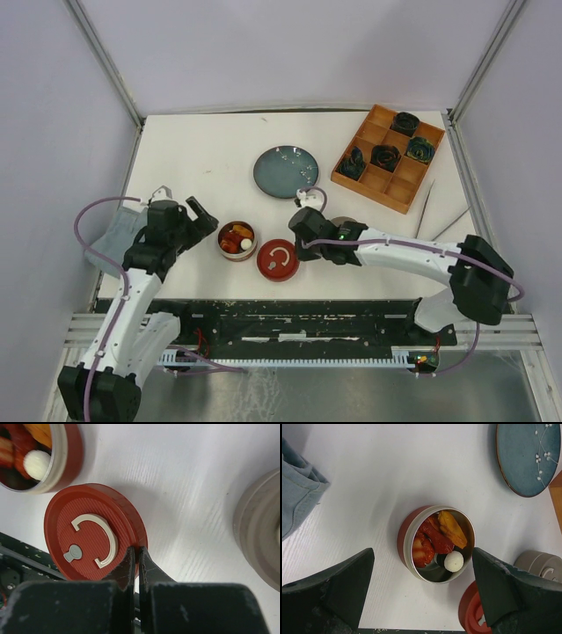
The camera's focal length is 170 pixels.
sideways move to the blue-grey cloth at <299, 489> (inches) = left: 4.8
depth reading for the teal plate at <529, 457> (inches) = 14.5
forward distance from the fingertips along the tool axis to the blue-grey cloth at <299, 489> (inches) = 2.3
